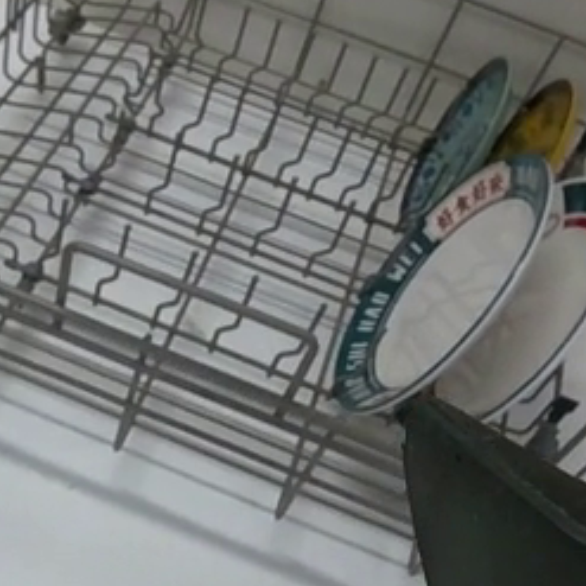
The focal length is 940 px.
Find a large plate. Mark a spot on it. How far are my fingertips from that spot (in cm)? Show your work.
Where the fingertips would meet: at (131, 419), depth: about 14.9 cm
Large plate: at (435, 295), depth: about 63.7 cm
Forward = object depth - fingertip depth = 63.7 - 14.9 = 48.8 cm
Right of the fingertips: about 18.9 cm
Down from the fingertips: about -2.2 cm
Straight-line distance = sqrt(forward^2 + right^2 + down^2) = sqrt(48.8^2 + 18.9^2 + (-2.2)^2) = 52.4 cm
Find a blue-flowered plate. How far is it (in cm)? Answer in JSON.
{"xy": [470, 126], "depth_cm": 75.3}
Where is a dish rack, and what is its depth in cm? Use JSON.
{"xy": [134, 186], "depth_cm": 76.6}
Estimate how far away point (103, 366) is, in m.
0.665
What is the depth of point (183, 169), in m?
0.787
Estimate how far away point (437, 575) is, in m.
0.131
